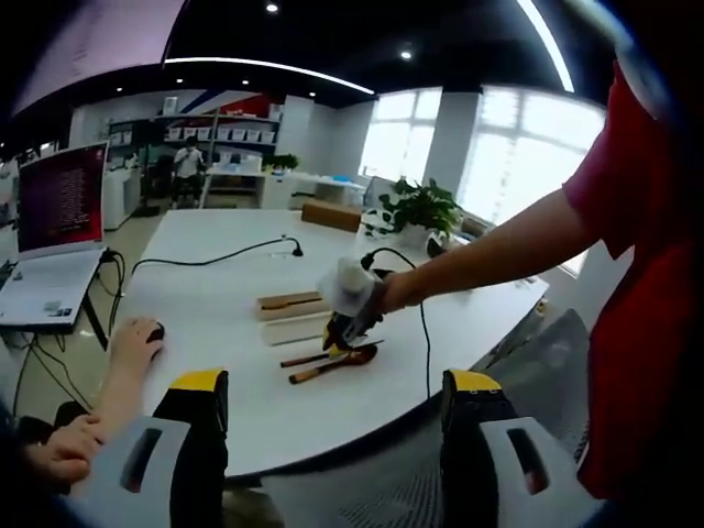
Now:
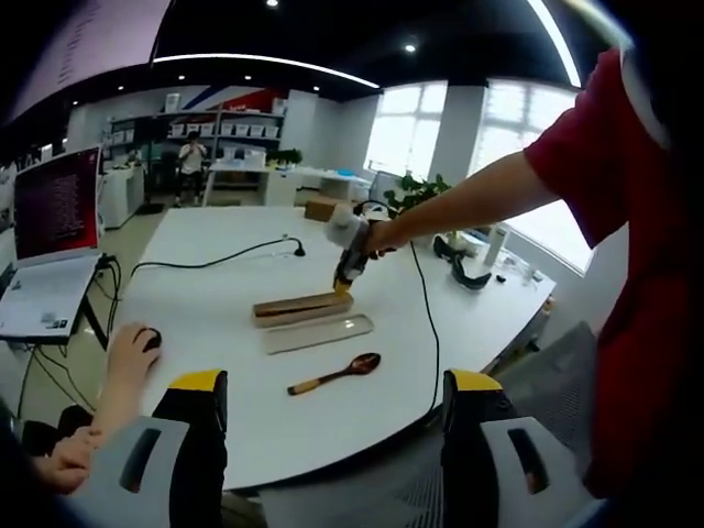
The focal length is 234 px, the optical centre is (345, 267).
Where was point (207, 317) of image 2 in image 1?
[208, 311]
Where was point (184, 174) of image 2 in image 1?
[180, 178]
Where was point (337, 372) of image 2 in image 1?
[335, 362]
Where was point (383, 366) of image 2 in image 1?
[379, 357]
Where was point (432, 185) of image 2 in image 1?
[426, 189]
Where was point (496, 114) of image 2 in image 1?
[490, 121]
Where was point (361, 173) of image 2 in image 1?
[356, 179]
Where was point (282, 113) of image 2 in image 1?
[278, 119]
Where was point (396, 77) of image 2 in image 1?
[391, 83]
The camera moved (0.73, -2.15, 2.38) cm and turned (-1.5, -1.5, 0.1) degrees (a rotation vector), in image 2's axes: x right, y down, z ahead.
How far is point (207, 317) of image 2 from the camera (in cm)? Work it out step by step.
Same point in image 1: (208, 311)
Lens distortion: too large to triangulate
Depth by eye ≈ 41.9 cm
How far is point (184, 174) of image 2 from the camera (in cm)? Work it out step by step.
Same point in image 1: (180, 178)
Lens distortion: too large to triangulate
Depth by eye ≈ 342.1 cm
